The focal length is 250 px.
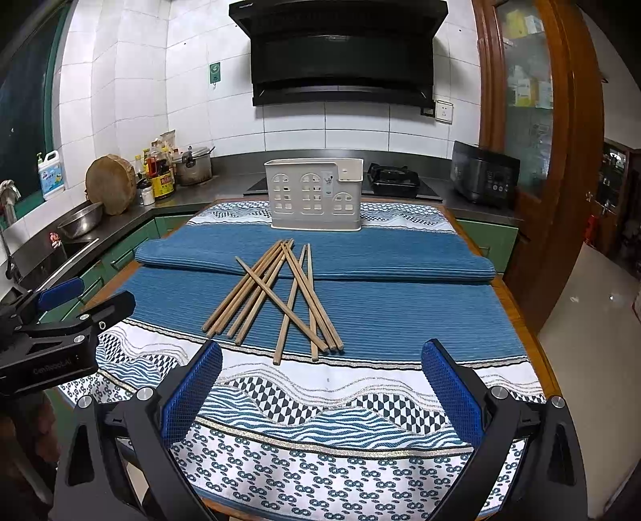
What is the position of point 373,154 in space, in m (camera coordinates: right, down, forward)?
(0.279, -0.606, 1.138)

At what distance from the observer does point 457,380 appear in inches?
2.92

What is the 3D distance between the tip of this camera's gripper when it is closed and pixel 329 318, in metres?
0.178

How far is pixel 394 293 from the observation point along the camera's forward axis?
0.341 metres

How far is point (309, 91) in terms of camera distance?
3.164 feet

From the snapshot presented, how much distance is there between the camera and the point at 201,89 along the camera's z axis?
3.309 feet

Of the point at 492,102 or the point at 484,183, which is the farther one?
the point at 492,102

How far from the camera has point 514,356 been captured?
22.0cm

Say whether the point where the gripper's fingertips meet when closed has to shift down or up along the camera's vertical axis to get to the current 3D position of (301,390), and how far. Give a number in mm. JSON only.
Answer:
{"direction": "down", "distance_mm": 78}

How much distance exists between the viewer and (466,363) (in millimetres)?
228

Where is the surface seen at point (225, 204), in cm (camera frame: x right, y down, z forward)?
(-28.7, -20.7, 69.9)

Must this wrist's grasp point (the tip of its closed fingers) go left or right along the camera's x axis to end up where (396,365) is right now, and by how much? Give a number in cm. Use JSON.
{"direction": "right", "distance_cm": 8.0}

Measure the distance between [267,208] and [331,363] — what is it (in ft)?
1.637

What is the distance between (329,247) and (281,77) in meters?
1.024

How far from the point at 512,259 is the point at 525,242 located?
0.105 metres

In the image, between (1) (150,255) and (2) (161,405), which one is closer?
(2) (161,405)

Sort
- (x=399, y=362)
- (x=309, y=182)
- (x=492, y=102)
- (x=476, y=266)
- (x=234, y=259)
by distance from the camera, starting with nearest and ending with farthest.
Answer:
(x=399, y=362)
(x=476, y=266)
(x=234, y=259)
(x=309, y=182)
(x=492, y=102)

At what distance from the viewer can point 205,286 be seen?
37.0cm

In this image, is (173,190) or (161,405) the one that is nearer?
(161,405)

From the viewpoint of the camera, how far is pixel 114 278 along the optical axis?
15.77 inches

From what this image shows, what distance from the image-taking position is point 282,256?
0.411 m

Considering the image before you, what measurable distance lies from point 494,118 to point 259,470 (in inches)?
59.48

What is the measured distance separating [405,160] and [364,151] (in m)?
0.219

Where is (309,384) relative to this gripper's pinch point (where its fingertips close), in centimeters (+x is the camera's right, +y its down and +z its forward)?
(-1.1, 7.4, 9.7)

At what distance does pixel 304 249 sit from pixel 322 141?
0.975 metres

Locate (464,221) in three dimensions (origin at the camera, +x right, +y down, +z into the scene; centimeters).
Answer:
(51.5, -18.3, 75.8)

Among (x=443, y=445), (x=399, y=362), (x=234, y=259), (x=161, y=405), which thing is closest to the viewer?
(x=161, y=405)
